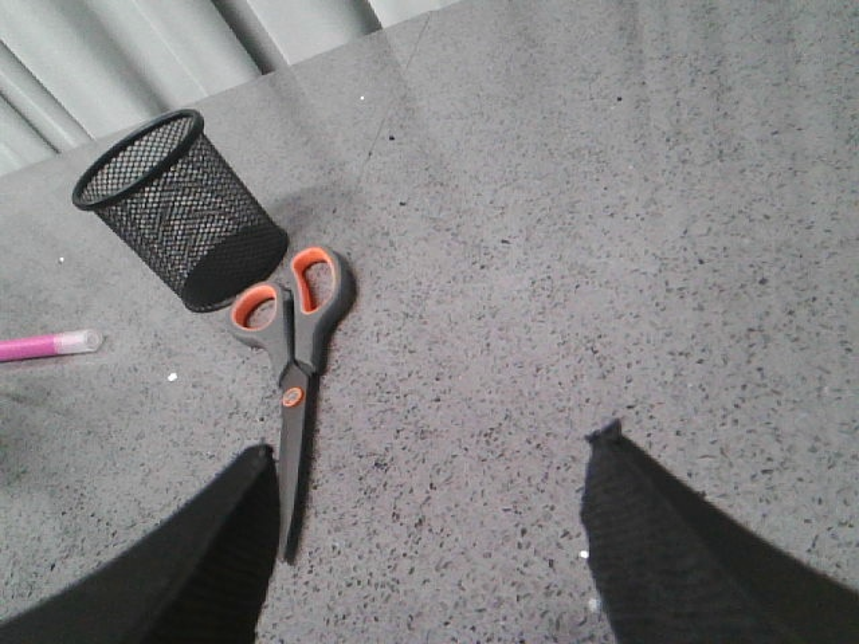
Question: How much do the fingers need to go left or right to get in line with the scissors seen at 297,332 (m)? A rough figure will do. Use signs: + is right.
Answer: -0.07

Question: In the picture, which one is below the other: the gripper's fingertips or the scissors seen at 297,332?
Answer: the gripper's fingertips

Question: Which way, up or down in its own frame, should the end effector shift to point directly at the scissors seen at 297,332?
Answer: down

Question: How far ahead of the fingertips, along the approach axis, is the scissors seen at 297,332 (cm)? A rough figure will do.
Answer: 23

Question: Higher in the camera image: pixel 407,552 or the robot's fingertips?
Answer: the robot's fingertips

